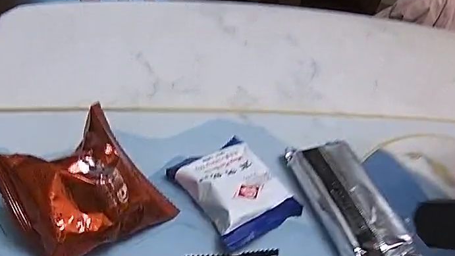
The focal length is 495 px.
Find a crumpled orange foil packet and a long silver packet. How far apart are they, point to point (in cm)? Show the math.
Crumpled orange foil packet: at (85, 199), depth ≈ 27.0 cm
Long silver packet: at (350, 208), depth ≈ 31.7 cm
Gap across the image ≈ 16.2 cm
Depth gap = 31.7 - 27.0 = 4.7 cm
Straight-line distance = sqrt(gap across the image^2 + depth gap^2) = sqrt(16.2^2 + 4.7^2) = 16.9 cm
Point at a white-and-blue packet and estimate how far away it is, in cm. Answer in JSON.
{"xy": [236, 191], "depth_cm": 31.8}
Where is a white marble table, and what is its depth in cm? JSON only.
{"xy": [216, 52], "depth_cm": 45.8}
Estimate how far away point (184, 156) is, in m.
0.359
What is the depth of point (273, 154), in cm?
37.3
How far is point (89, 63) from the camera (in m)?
0.423
